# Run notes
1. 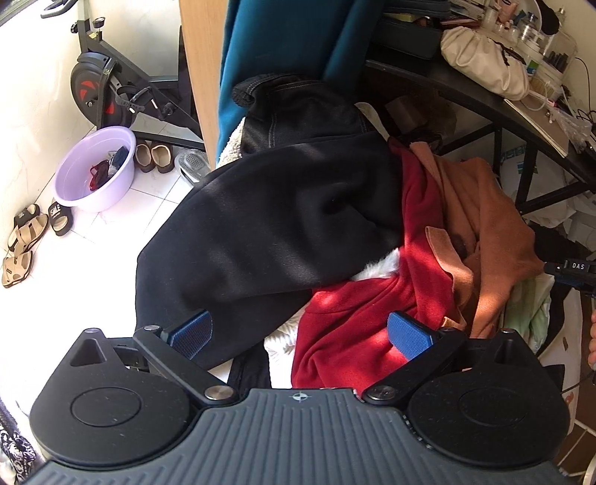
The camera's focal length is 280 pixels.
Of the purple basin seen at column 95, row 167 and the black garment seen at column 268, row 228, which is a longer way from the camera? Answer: purple basin
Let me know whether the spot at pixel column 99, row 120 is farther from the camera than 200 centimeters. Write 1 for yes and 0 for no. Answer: 0
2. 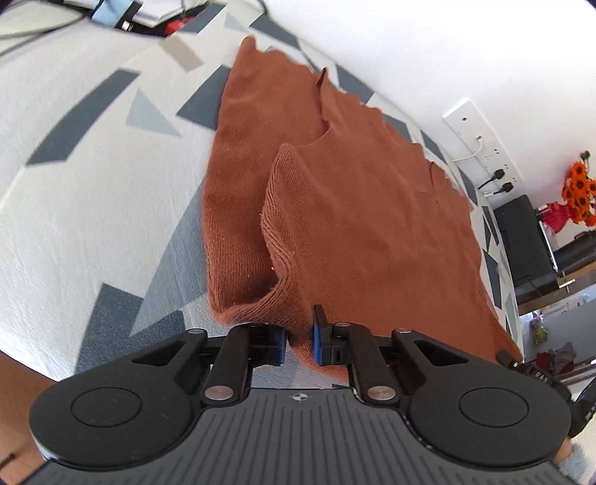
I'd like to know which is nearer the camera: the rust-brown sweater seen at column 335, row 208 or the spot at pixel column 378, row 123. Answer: rust-brown sweater seen at column 335, row 208
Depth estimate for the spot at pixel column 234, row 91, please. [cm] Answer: 26.1
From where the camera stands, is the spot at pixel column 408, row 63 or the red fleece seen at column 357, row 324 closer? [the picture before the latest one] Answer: red fleece seen at column 357, row 324
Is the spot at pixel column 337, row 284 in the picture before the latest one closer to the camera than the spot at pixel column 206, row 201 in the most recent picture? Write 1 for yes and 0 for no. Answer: 0
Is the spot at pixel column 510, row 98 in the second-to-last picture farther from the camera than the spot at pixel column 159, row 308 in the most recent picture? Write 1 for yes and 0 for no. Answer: 1
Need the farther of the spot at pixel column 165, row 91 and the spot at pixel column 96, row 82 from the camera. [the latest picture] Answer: spot at pixel column 165, row 91
